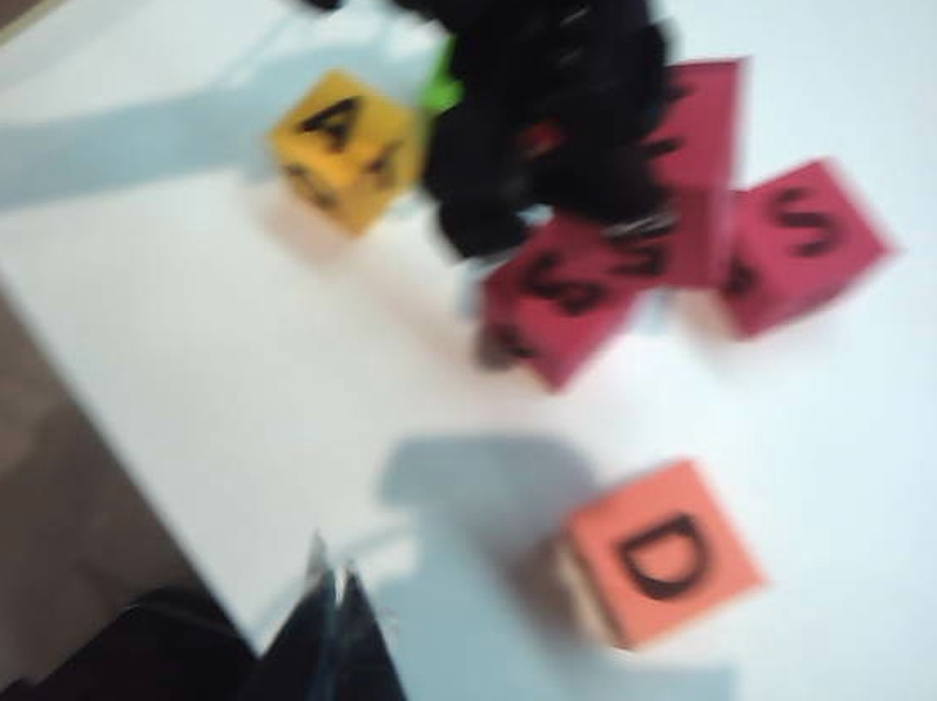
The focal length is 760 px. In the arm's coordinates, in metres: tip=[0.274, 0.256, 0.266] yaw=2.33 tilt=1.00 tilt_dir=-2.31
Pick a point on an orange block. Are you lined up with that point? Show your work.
Orange block: at (655, 545)
Where the gripper would land if lowered vertically: (449, 641)
Offset right in the picture ~ 0.076 m
Offset up in the picture ~ 0.031 m
Picture right, in the arm's axes = (cos(yaw), sin(yaw)) = (cos(2.33), sin(2.33)) = (-0.688, 0.725)
Picture up, in the arm's axes = (-sin(yaw), cos(yaw)) = (-0.725, -0.688)
Move = offset right * picture right + offset up * picture up = 0.076 * (-0.688, 0.725) + 0.031 * (-0.725, -0.688) = (-0.075, 0.034) m
Goal = tip + move = (0.274, 0.256) + (-0.075, 0.034) = (0.199, 0.290) m
Distance to move = sqrt((-0.075)**2 + 0.034**2) = 0.082 m
Lined up (within 0.02 m)? 0.082 >= 0.02, so no
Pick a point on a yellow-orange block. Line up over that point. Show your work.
Yellow-orange block: at (349, 145)
Where the gripper would land if lowered vertically: (449, 641)
Offset right in the picture ~ -0.042 m
Offset up in the picture ~ 0.204 m
Picture right, in the arm's axes = (cos(yaw), sin(yaw)) = (cos(2.33), sin(2.33)) = (-0.688, 0.725)
Picture up, in the arm's axes = (-sin(yaw), cos(yaw)) = (-0.725, -0.688)
Move = offset right * picture right + offset up * picture up = -0.042 * (-0.688, 0.725) + 0.204 * (-0.725, -0.688) = (-0.119, -0.171) m
Goal = tip + move = (0.274, 0.256) + (-0.119, -0.171) = (0.155, 0.085) m
Distance to move = sqrt((-0.119)**2 + (-0.171)**2) = 0.208 m
Lined up before the move (within 0.02 m)? 0.208 >= 0.02, so no
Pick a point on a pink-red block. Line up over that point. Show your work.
Pink-red block: at (808, 242)
Where the gripper would land if lowered vertically: (449, 641)
Offset right in the picture ~ 0.146 m
Offset up in the picture ~ 0.147 m
Picture right, in the arm's axes = (cos(yaw), sin(yaw)) = (cos(2.33), sin(2.33)) = (-0.688, 0.725)
Picture up, in the arm's axes = (-sin(yaw), cos(yaw)) = (-0.725, -0.688)
Move = offset right * picture right + offset up * picture up = 0.146 * (-0.688, 0.725) + 0.147 * (-0.725, -0.688) = (-0.207, 0.005) m
Goal = tip + move = (0.274, 0.256) + (-0.207, 0.005) = (0.067, 0.261) m
Distance to move = sqrt((-0.207)**2 + 0.005**2) = 0.207 m
Lined up before the move (within 0.02 m)? 0.207 >= 0.02, so no
